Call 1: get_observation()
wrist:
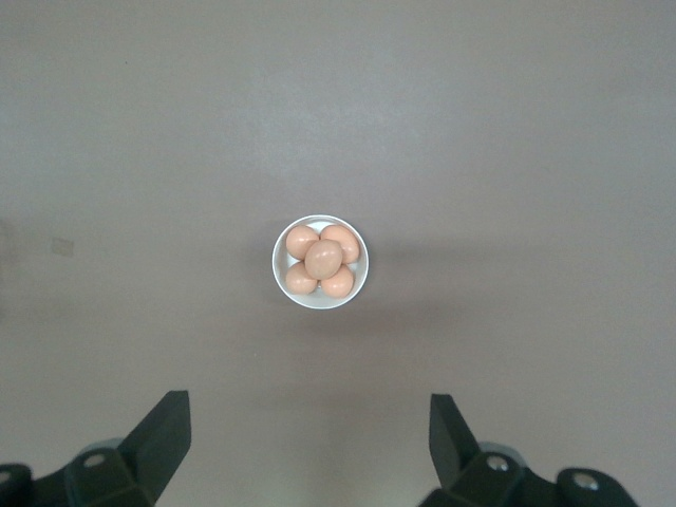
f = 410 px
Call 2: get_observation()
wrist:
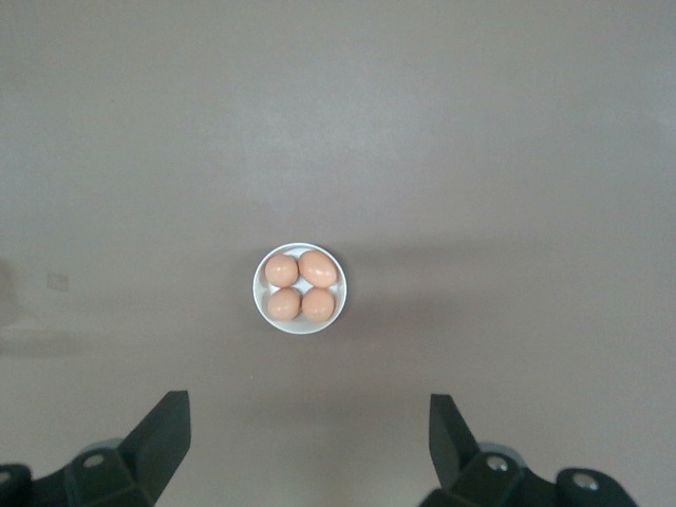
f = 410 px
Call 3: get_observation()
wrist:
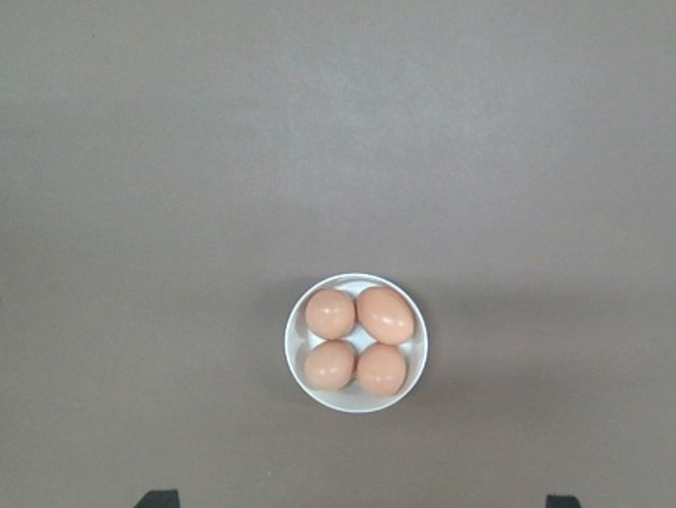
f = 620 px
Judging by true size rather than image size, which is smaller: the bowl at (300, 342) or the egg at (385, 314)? The egg
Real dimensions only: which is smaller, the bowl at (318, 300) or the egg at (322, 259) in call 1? The egg
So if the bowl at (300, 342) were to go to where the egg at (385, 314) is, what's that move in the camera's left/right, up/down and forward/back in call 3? Right: 7.4 centimeters; up: 2.5 centimeters; back: 2.2 centimeters
